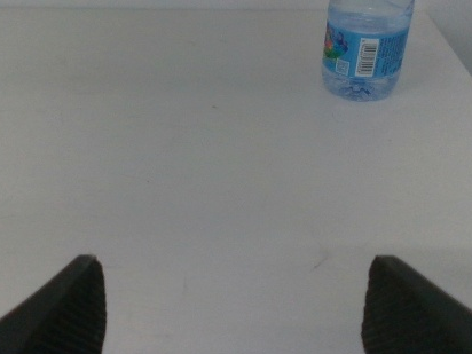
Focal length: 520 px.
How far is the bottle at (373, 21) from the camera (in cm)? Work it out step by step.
Actual size ≈ 6.1 cm
Edge pixels: (328, 16), (408, 25)
Size in pixels = √((408 - 328)² + (25 - 16)²) = 81 px
Depth = focal length · actual size / size in pixels = 520 · 6.1 / 81 = 39.2 cm
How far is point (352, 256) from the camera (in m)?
0.300
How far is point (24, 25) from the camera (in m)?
0.582
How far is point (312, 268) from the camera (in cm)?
29.3
